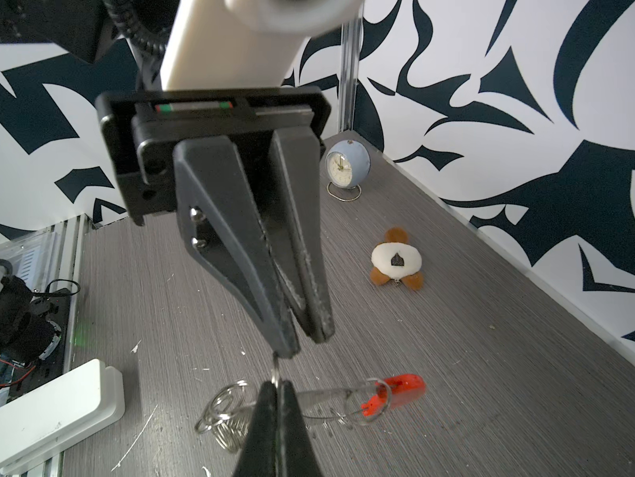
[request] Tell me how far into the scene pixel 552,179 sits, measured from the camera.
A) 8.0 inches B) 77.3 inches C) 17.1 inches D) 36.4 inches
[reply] C
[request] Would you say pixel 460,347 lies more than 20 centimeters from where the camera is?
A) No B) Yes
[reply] B
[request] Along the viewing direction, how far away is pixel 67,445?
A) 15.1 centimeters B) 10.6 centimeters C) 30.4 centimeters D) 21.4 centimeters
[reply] C
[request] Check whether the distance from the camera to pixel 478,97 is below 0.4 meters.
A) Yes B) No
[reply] B
